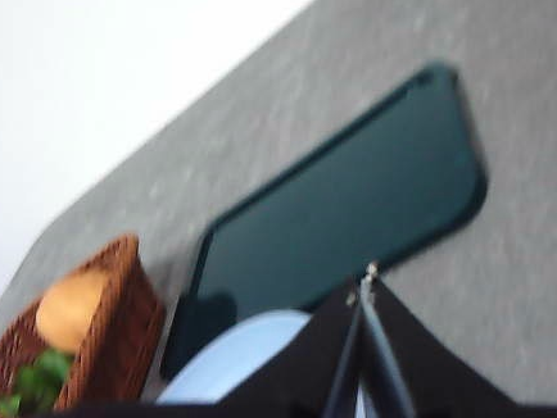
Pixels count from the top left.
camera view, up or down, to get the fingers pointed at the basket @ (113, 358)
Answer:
Down.
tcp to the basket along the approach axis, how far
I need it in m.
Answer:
About 0.223 m.
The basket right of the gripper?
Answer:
No.
